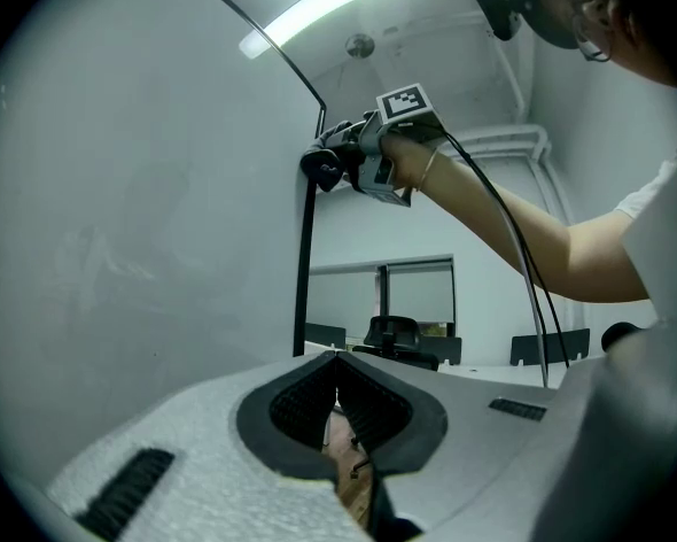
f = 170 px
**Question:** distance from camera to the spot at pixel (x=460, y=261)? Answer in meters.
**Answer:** About 1.48m

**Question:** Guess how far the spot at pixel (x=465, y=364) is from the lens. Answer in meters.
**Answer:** About 1.24m

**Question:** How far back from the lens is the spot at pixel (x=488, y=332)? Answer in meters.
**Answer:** About 1.24m

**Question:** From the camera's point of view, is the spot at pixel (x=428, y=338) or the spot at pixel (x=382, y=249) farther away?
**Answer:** The spot at pixel (x=382, y=249)

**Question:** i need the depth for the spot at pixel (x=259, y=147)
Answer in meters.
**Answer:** About 0.17m

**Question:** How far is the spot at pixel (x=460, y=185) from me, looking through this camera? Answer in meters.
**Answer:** About 0.17m

